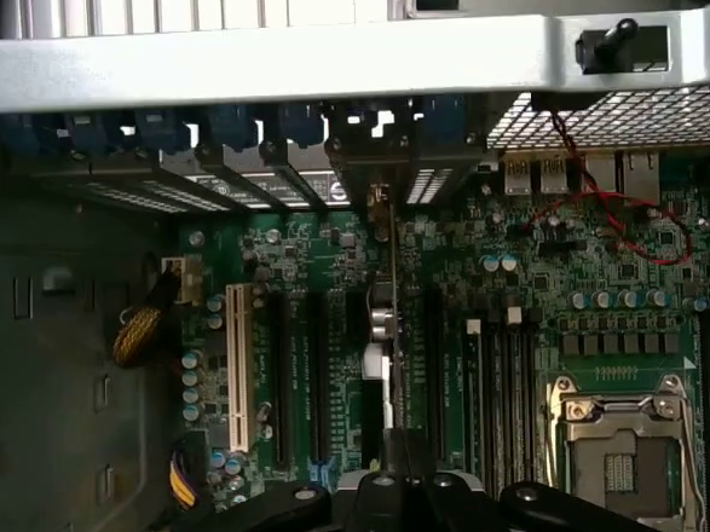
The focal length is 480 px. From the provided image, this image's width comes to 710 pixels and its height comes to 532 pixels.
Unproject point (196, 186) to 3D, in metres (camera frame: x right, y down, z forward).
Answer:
(-0.062, -0.031, 0.186)

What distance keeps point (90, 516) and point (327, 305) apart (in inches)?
5.38

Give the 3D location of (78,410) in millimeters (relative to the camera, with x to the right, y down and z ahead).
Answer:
(-107, 56, 185)

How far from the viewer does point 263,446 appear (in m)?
0.26

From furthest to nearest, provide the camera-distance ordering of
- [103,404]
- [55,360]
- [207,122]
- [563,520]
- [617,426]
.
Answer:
[617,426], [103,404], [55,360], [207,122], [563,520]

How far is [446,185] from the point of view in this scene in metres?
0.19

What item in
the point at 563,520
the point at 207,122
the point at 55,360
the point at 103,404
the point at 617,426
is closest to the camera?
the point at 563,520

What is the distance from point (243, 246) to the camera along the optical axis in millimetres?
259

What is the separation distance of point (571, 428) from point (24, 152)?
0.26 m

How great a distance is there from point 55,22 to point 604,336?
1.194 ft

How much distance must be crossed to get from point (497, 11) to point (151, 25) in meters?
0.20

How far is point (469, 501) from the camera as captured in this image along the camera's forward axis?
9.7cm

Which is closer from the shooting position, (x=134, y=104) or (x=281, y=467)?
(x=134, y=104)

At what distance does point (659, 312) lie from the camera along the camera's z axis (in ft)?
0.80

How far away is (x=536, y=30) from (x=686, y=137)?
14.8 cm

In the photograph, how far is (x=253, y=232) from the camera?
259mm

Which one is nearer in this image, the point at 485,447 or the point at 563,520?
the point at 563,520

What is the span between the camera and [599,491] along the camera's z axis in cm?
24.3

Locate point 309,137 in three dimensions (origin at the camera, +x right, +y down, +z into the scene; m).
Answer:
(-0.013, -0.037, 0.139)

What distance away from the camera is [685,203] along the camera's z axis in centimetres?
24.5

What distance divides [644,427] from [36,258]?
28.1 centimetres

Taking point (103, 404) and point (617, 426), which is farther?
point (617, 426)

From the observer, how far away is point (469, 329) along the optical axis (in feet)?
0.76
